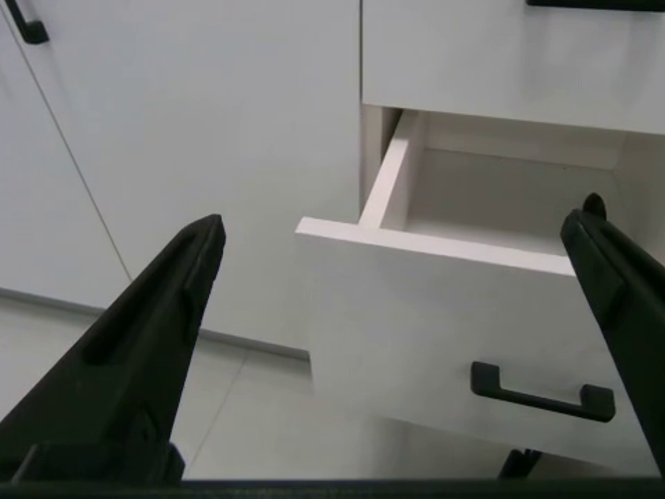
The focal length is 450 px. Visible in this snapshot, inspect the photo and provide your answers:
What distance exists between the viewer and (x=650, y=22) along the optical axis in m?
0.342

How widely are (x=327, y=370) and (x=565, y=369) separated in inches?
7.42

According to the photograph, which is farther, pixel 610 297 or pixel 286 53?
pixel 286 53

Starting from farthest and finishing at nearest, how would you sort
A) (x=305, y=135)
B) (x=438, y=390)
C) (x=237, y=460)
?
(x=237, y=460)
(x=305, y=135)
(x=438, y=390)

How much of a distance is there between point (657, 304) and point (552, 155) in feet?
2.054

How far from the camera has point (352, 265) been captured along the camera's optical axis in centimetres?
29.8

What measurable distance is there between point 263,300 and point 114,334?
0.589 meters

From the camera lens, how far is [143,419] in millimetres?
82

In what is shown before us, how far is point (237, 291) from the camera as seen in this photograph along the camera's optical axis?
0.676 metres

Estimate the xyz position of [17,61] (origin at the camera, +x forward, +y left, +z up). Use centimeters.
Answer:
(53.5, 35.2, 21.0)

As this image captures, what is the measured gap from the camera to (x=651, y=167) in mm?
519

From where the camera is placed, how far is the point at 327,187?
520 mm

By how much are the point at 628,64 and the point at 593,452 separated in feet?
1.086

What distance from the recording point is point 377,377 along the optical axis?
0.376m

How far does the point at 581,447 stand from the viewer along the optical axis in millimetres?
370

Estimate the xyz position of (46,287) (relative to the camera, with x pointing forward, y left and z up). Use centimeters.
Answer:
(80.9, 48.9, -6.6)

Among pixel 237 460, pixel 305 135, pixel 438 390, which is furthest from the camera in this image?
pixel 237 460

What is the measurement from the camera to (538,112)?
407 mm

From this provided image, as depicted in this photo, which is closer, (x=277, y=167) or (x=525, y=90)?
(x=525, y=90)

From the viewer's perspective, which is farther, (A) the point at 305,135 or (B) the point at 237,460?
(B) the point at 237,460

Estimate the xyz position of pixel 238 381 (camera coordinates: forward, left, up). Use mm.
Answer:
(796, 161, -231)

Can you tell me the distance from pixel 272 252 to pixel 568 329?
0.403m

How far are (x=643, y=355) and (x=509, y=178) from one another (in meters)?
0.580
